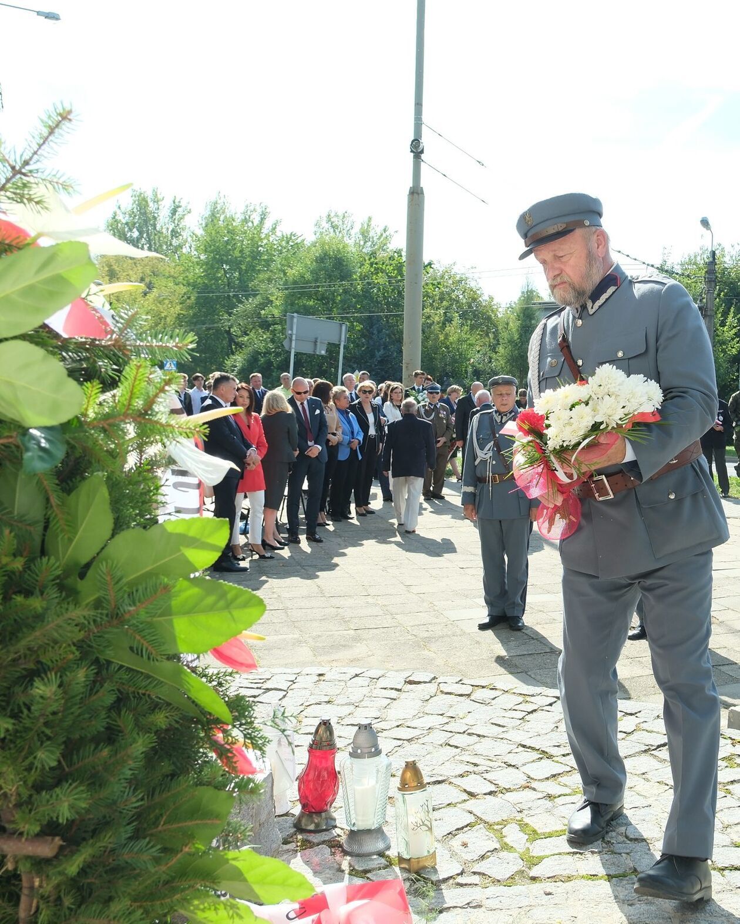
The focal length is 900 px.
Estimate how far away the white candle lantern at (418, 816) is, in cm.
317.4
